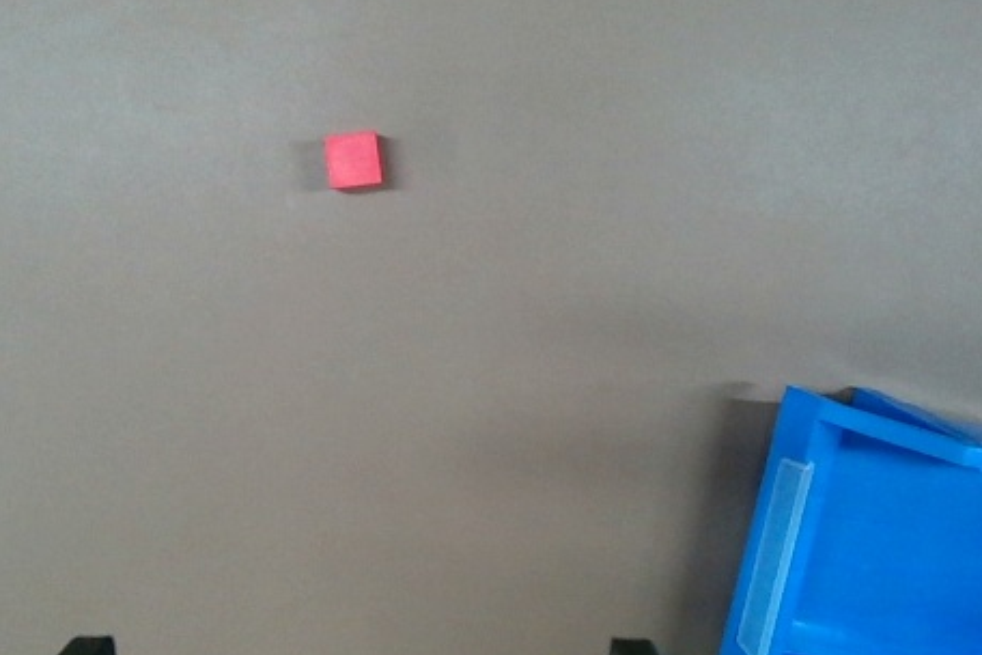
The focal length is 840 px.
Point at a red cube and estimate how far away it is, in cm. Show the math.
Pixel: (352, 154)
Opposite edges: (351, 135), (357, 188)
Size in pixels = √((357 − 351)² + (188 − 135)²) = 53 px
Actual size ≈ 3.6 cm
Depth = focal length × actual size / size in pixels = 840 × 3.6 / 53 = 57.1 cm
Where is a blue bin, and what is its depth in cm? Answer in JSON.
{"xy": [912, 643], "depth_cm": 66.2}
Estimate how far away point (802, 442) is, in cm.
57.5
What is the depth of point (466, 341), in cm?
61.9
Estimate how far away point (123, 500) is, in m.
0.650
